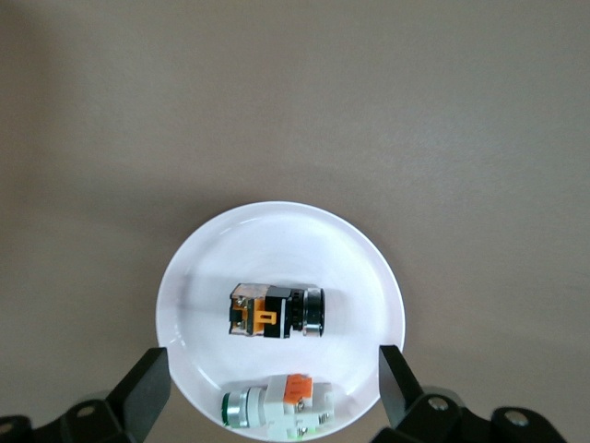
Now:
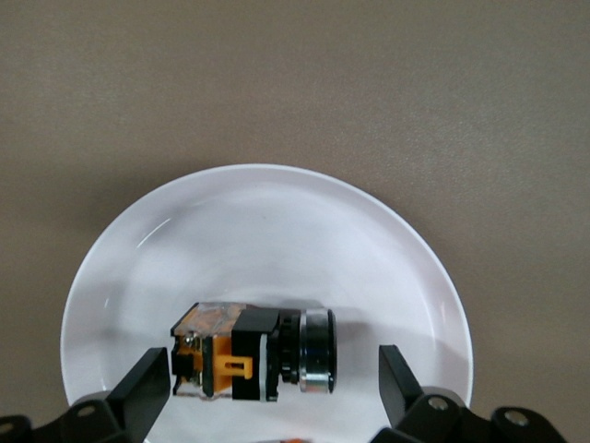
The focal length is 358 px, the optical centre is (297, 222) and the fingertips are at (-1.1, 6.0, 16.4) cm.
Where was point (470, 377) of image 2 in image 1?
[404, 331]
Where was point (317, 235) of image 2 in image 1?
[316, 244]
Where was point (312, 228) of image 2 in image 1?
[313, 240]
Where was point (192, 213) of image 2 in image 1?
[239, 228]
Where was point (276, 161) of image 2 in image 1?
[293, 199]
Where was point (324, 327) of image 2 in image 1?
[318, 297]
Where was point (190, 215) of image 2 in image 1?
[238, 229]
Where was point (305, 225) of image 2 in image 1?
[309, 238]
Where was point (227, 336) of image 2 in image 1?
[262, 299]
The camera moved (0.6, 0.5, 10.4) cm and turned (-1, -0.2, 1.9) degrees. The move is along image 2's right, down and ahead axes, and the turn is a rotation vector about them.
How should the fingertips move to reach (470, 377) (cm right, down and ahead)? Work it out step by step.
Same point in image 1: (404, 331)
Lens distortion: small
With the camera's turn undone = (404, 331) rotated by (1, 0.2, -1.9) degrees = (408, 321)
Disparity in x = 408 - 470 = -62 px
Pixels from centre = 408 - 297 = 111 px
Depth = (focal length * move right - pixels from centre * move ahead) / disparity = (358 * 0.6 - 111 * 10.4) / (-62) = (214.8 - 1154.4) / (-62) = -939.6 / (-62) = 15.2 cm
Right of the camera = (x - centre x) * depth / focal length = (470 - 297) * 15.2 / 358 = 7.3 cm
Down from the camera = (y - centre y) * depth / focal length = (377 - 222) * 15.2 / 358 = 6.6 cm
From the fingertips = (right, down, depth) - fingertips = (7.3, 6.6, 15.2) - (-1.1, 6.0, 16.4) = (8.4, 0.6, -1.2) cm
Between the fingers? no
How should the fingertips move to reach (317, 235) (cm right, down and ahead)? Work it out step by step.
Same point in image 1: (316, 244)
Lens distortion: small
With the camera's turn undone = (316, 244) rotated by (1, 0.2, -1.9) degrees = (318, 237)
Disparity in y = 237 - 235 = 2 px, too small to triangulate
Estimated depth ≈ 16.0 cm
Right of the camera = (x - centre x) * depth / focal length = (317 - 297) * 16.0 / 358 = 0.9 cm
Down from the camera = (y - centre y) * depth / focal length = (235 - 222) * 16.0 / 358 = 0.6 cm
From the fingertips = (right, down, depth) - fingertips = (0.9, 0.6, 16.0) - (-1.1, 6.0, 16.4) = (2.0, -5.4, -0.4) cm
Between the fingers? no
